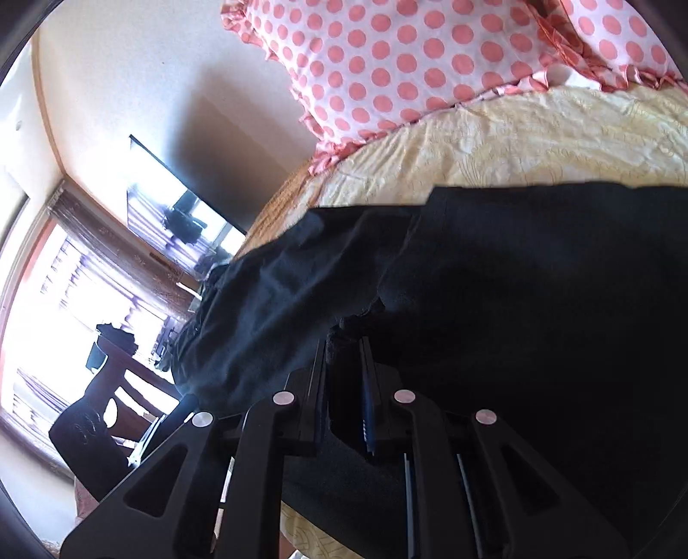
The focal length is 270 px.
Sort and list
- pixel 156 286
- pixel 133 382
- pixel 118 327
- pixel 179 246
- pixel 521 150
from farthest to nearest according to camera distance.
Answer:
pixel 118 327 > pixel 179 246 > pixel 156 286 > pixel 133 382 > pixel 521 150

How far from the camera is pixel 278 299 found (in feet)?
0.850

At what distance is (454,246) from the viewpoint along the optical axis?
0.467ft

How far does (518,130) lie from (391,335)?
22.6 centimetres

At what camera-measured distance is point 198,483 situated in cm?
4.1

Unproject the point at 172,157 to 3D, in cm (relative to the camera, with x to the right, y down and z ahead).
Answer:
(-68.0, -48.5, 81.0)

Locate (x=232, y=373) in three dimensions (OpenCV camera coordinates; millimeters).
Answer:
(-113, 97, 243)

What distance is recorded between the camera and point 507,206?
137 mm

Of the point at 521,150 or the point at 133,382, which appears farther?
the point at 133,382

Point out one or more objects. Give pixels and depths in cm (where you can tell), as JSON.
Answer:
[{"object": "black pants", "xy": [516, 301], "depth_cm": 11.3}, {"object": "wooden chair", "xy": [114, 384]}]

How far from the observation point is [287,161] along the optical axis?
2.365 feet

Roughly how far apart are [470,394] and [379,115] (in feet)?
1.250

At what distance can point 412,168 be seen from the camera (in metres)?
0.259

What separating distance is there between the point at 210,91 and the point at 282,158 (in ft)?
1.029

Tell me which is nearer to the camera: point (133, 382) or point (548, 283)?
point (548, 283)

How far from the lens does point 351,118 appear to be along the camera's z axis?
14.42 inches

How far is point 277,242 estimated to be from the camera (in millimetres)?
342
